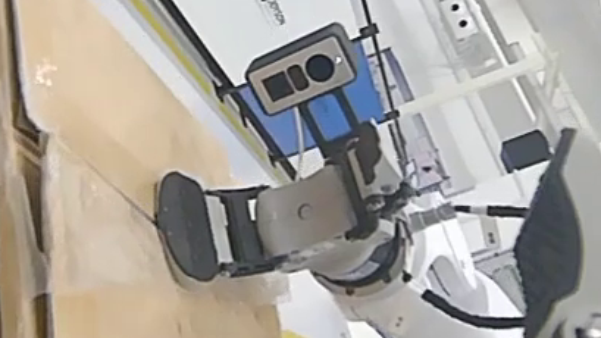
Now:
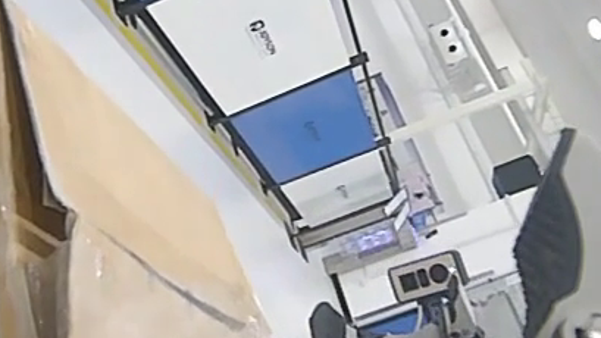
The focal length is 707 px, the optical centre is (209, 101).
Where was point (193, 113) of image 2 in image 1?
[201, 83]
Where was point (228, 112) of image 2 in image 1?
[236, 83]
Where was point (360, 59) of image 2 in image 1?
[371, 31]
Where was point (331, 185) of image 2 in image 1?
hidden
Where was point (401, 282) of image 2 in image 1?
moved
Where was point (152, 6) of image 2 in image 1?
out of view
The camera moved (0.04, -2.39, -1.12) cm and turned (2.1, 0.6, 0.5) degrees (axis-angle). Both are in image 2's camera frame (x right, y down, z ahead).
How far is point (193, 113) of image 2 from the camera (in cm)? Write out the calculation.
Same point in image 1: (201, 83)
Lens distortion: small
Without the rotation = (201, 83) rotated by (-2.1, -0.6, -0.5) degrees = (194, 109)
Disparity in y = 109 - 113 = -4 px, too small to triangulate
Depth by eye ~ 414.0 cm
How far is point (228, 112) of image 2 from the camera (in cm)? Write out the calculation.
Same point in image 1: (236, 83)
Lens distortion: small
Without the rotation = (236, 83) rotated by (-2.1, -0.6, -0.5) degrees = (229, 109)
Disparity in y = 109 - 112 = -3 px, too small to triangulate
Depth by eye ~ 445.7 cm
